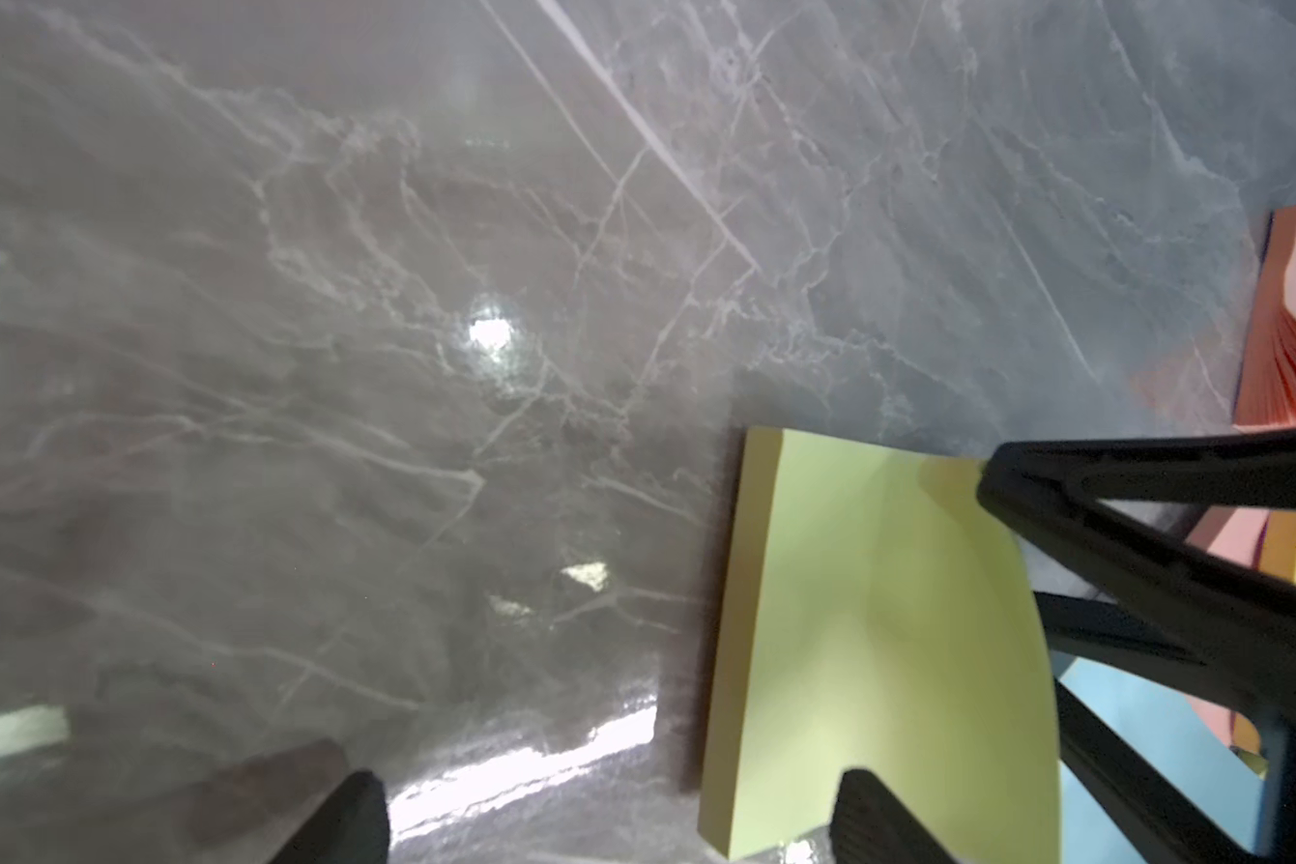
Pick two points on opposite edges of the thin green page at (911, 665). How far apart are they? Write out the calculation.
Real size ≈ 6.6 cm
Opposite edges: (719, 639), (1051, 684)
Size in the image = √((1051 - 719)² + (684 - 639)²) = 335 px
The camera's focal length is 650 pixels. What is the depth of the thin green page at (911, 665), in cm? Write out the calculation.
Distance = focal length × real size / size in the image = 650 × 6.6 / 335 = 12.8 cm
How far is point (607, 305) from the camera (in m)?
0.118
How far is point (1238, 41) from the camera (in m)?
0.217
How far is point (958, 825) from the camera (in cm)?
13.1
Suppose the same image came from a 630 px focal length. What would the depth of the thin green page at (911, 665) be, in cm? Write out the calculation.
Distance = focal length × real size / size in the image = 630 × 6.6 / 335 = 12.4 cm
